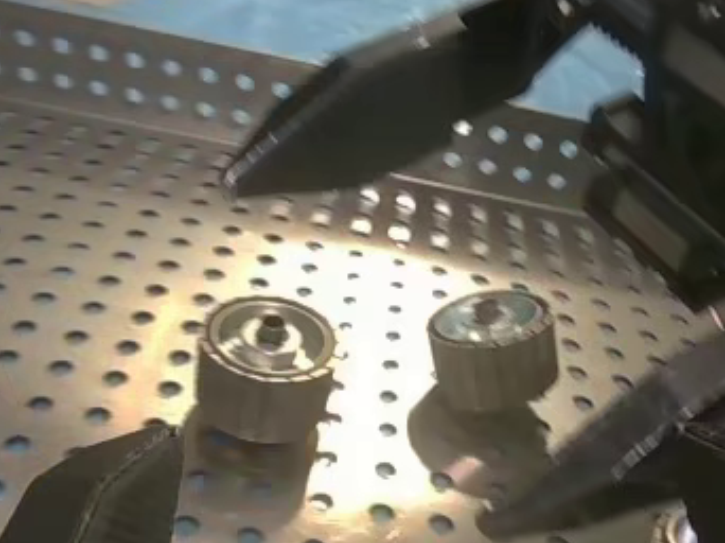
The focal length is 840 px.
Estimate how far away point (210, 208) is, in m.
0.30
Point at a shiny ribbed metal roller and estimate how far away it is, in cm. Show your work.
Position in the image: (492, 342)
Opposite edges: (433, 361), (552, 341)
Apparent span = √((552 − 433)² + (361 − 341)²) = 121 px
True span ≈ 3.3 cm
Distance = focal length × true span ÷ apparent span = 840 × 3.3 ÷ 121 = 22.9 cm
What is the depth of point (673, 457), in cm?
11.4
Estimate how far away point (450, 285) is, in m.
0.29
